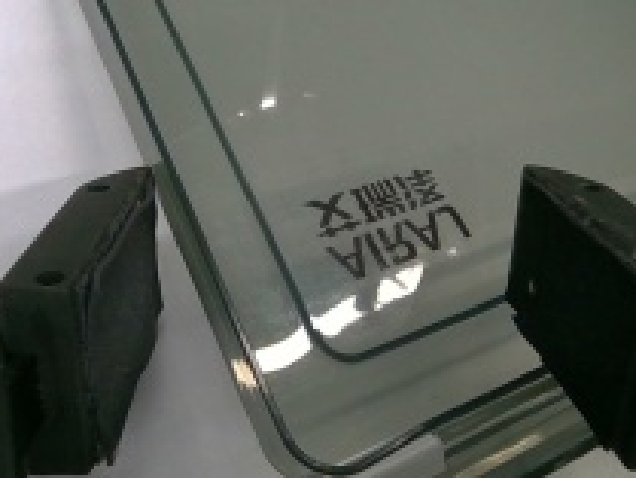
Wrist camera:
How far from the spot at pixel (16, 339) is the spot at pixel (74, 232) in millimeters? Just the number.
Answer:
15
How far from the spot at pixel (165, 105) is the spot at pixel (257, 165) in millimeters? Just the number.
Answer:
21
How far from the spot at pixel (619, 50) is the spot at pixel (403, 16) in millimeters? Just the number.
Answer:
60
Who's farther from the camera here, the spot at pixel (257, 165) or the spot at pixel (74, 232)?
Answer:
spot at pixel (257, 165)
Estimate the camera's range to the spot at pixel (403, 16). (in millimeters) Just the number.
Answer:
143
